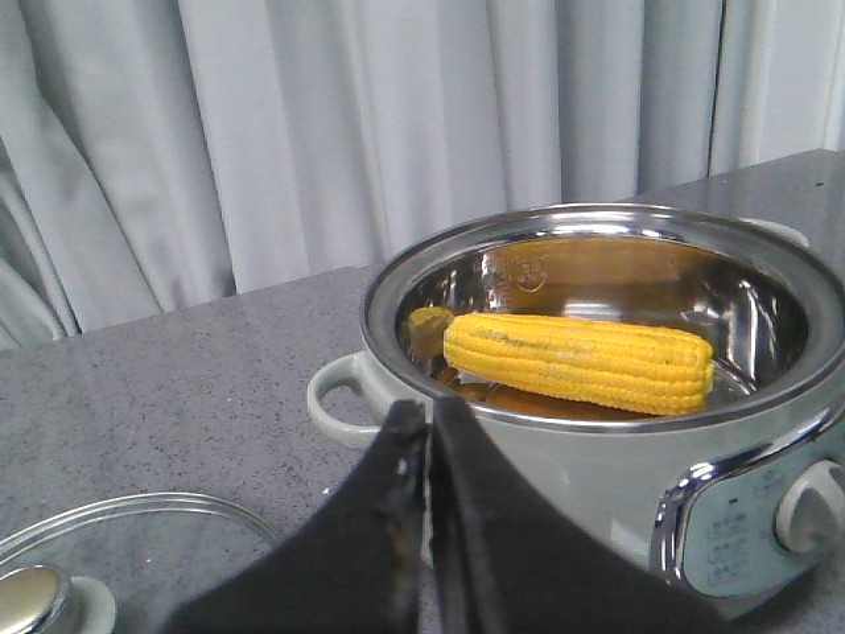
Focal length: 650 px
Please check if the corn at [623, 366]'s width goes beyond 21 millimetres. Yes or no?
Yes.
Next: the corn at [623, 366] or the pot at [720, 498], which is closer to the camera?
Should be the pot.
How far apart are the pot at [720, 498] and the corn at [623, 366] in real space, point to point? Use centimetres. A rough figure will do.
roughly 12 centimetres
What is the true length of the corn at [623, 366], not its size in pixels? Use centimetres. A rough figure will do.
Approximately 15 centimetres.
